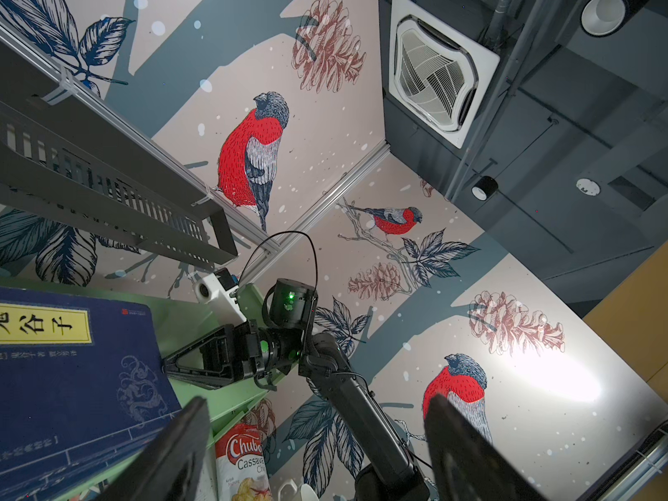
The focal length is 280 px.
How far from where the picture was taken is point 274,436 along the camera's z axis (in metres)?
0.87

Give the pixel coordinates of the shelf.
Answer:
(194, 312)

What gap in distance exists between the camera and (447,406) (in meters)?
0.09

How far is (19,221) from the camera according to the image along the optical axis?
15.66 inches

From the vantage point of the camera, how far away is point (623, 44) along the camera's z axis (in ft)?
4.88

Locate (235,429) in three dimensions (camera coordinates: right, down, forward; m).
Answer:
(-0.262, 0.439, 0.735)

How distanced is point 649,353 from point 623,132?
2.11 meters

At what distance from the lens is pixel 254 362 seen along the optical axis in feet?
1.14

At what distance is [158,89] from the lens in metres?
0.41

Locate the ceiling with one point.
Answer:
[567, 130]

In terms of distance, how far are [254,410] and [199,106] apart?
83.2 cm

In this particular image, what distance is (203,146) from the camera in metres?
0.54

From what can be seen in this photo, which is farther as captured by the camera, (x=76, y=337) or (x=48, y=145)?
(x=48, y=145)

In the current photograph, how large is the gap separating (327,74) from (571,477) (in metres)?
1.09

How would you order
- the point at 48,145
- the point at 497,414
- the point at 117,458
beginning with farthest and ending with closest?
the point at 497,414 → the point at 48,145 → the point at 117,458

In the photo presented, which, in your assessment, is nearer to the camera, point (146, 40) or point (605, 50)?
point (146, 40)

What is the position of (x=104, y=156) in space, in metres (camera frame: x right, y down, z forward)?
(-0.326, -0.124, 0.375)

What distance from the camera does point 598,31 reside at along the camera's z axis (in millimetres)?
1242

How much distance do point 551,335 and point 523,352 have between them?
0.274 ft
